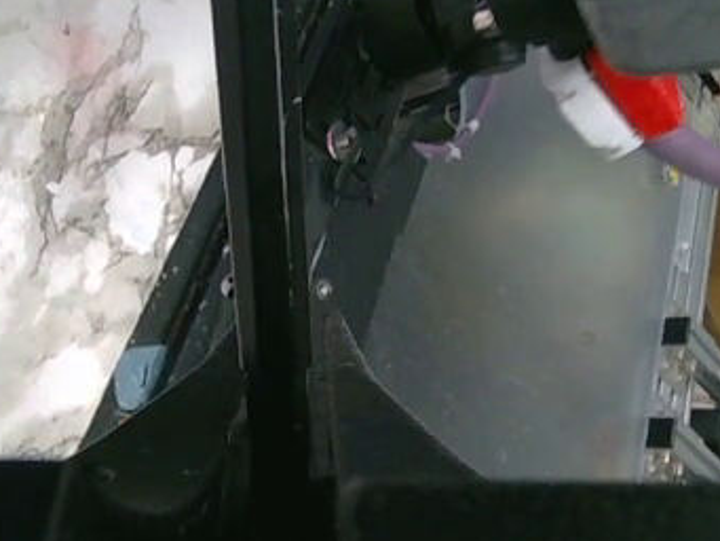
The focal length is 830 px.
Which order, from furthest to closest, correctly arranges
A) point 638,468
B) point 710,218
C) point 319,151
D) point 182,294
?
point 710,218, point 638,468, point 319,151, point 182,294

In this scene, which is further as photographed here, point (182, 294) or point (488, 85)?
point (488, 85)

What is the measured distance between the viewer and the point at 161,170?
446 millimetres

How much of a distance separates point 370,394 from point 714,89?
104.1 cm

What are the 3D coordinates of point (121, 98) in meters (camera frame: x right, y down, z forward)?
(-0.127, -0.092, 0.431)

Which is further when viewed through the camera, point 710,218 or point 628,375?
point 710,218

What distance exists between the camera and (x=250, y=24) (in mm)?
82

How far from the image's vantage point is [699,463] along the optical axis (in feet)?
2.78

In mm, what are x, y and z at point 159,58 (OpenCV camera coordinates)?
(-112, -118, 451)

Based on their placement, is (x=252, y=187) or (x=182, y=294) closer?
(x=252, y=187)

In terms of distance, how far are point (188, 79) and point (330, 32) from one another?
0.12m

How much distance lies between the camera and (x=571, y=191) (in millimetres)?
750

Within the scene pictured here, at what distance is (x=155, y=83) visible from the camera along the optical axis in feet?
1.47

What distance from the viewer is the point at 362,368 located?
0.11 metres

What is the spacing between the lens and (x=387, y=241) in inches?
22.36

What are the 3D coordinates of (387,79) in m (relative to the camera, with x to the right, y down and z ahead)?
(0.018, -0.131, 0.562)

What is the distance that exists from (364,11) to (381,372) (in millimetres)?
241

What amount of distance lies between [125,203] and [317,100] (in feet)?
0.51

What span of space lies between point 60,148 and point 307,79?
0.586 feet

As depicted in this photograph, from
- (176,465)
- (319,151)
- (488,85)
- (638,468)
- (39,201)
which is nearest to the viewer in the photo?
(176,465)

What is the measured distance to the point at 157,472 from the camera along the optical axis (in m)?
0.07

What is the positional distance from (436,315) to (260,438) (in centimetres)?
51.2

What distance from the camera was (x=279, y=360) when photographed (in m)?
0.10
